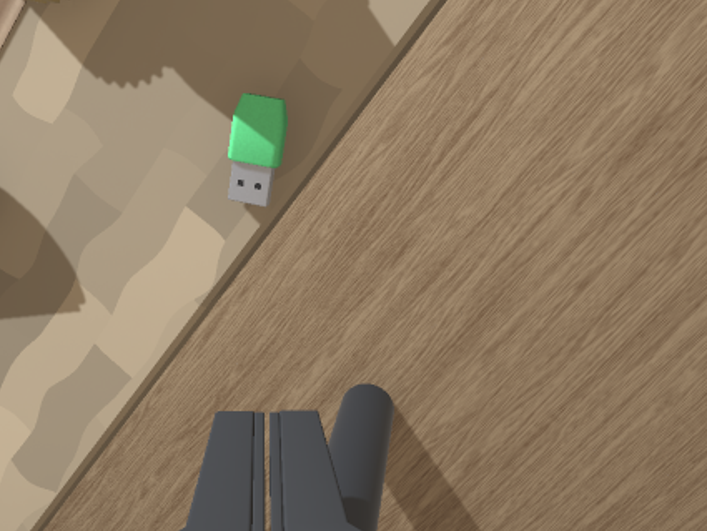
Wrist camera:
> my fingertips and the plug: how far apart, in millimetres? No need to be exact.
116 millimeters.
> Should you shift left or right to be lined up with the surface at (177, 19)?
Left.
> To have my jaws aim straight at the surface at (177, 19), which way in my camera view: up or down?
Up.
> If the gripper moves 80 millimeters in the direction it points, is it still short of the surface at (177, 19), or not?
Yes.
